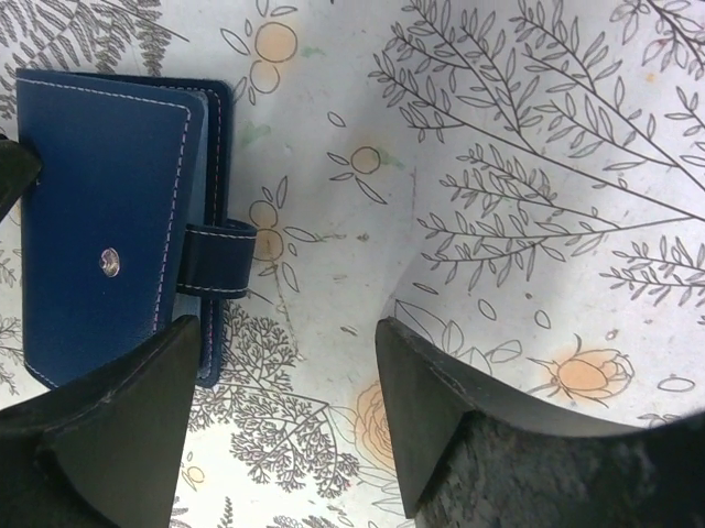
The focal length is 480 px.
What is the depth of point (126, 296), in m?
0.145
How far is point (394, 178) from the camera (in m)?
0.139
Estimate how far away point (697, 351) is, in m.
0.129
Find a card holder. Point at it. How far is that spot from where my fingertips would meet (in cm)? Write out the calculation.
Where the fingertips would meet: pixel (287, 328), depth ≈ 14.9 cm
Card holder: pixel (138, 252), depth ≈ 14.0 cm
Ahead = object depth - fingertip depth = 14.0 - 14.9 = -0.9 cm
Right of the fingertips ≈ -4.4 cm
Down from the fingertips ≈ -2.3 cm
Straight-line distance = sqrt(ahead^2 + right^2 + down^2) = sqrt((-0.9)^2 + (-4.4)^2 + (-2.3)^2) = 5.0 cm
